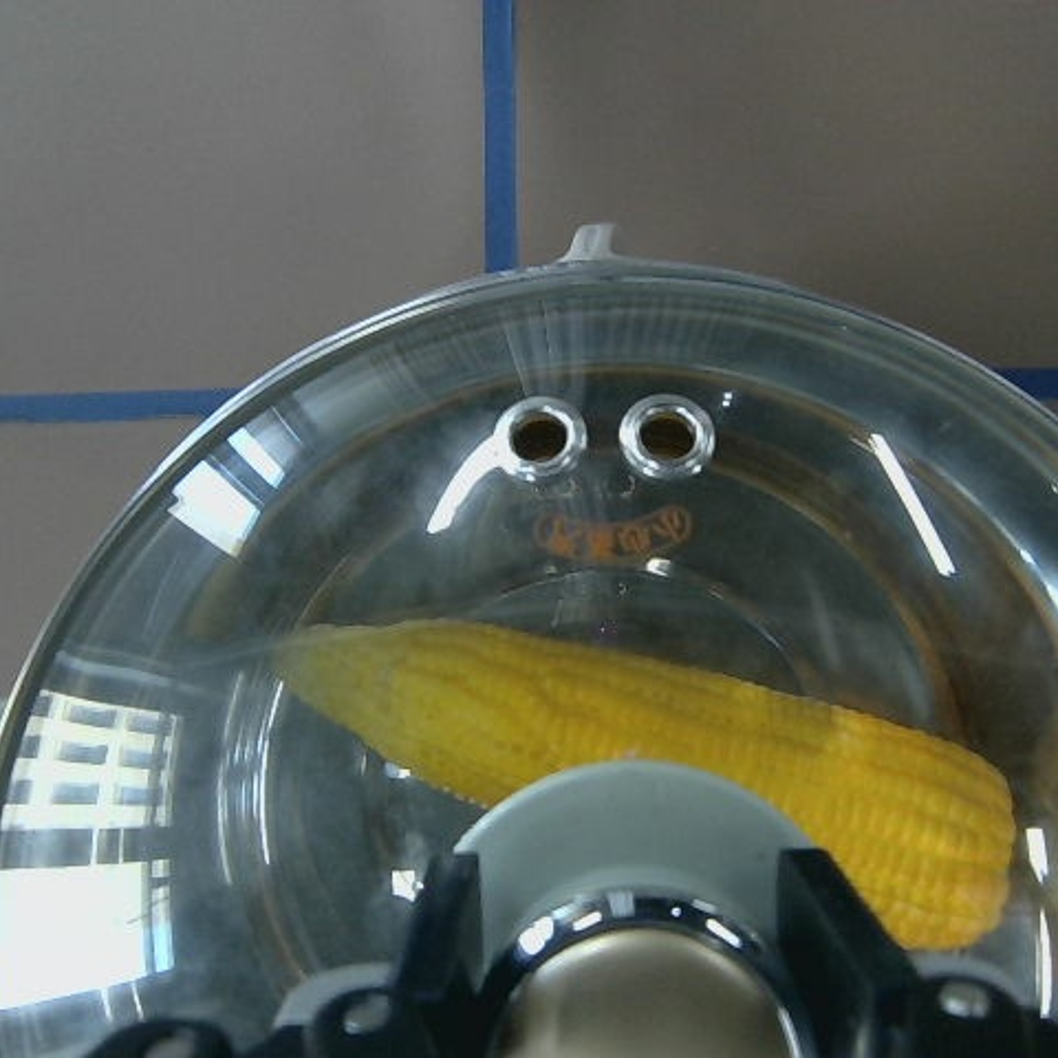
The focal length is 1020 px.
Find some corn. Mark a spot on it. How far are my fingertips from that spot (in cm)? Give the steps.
Where the fingertips would meet: at (628, 905), depth: about 16.0 cm
Corn: at (486, 706), depth: about 23.4 cm
Forward = object depth - fingertip depth = 23.4 - 16.0 = 7.4 cm
Right of the fingertips: about -2.8 cm
Down from the fingertips: about -1.8 cm
Distance = sqrt(forward^2 + right^2 + down^2) = sqrt(7.4^2 + (-2.8)^2 + (-1.8)^2) = 8.1 cm
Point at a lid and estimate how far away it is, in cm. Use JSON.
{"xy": [270, 759], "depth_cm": 24.4}
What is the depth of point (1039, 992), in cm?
23.2
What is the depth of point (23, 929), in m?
0.193
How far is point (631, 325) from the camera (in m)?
0.216
